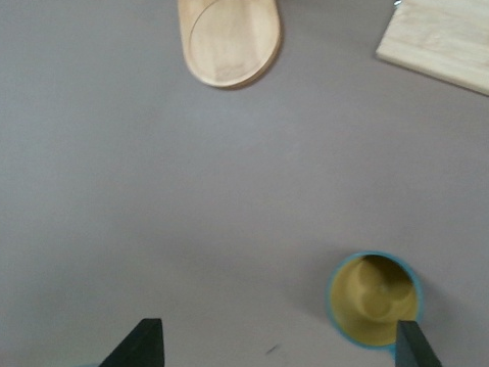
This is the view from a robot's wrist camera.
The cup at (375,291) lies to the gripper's right.
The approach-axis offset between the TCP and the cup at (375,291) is 26cm.
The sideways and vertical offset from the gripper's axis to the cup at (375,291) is 9cm to the right and 7cm down.
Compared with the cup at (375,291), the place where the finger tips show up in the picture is lower.
